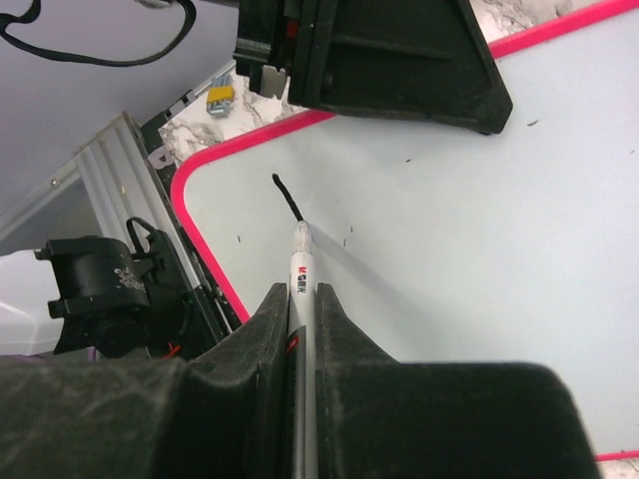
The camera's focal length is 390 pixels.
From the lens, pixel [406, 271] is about 182 mm away.
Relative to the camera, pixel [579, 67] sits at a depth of 141 mm.
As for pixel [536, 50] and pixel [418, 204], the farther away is pixel [418, 204].
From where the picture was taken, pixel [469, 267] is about 181 mm away.
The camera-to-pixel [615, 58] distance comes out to 138 mm.
